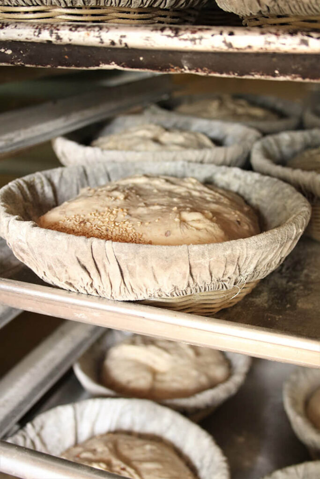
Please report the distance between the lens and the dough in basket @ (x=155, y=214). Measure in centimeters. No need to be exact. That's 59 centimeters.
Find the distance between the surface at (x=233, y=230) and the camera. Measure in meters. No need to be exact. The depth is 0.59 meters.
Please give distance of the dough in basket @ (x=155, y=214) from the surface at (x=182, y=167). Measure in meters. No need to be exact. Around 0.12 meters.
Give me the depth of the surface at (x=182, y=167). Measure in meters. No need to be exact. The camera is 0.70 meters from the surface at (x=182, y=167).
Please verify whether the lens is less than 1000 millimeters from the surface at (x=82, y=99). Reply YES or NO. YES
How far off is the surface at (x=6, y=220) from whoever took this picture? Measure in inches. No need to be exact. The surface at (x=6, y=220) sits about 21 inches away.
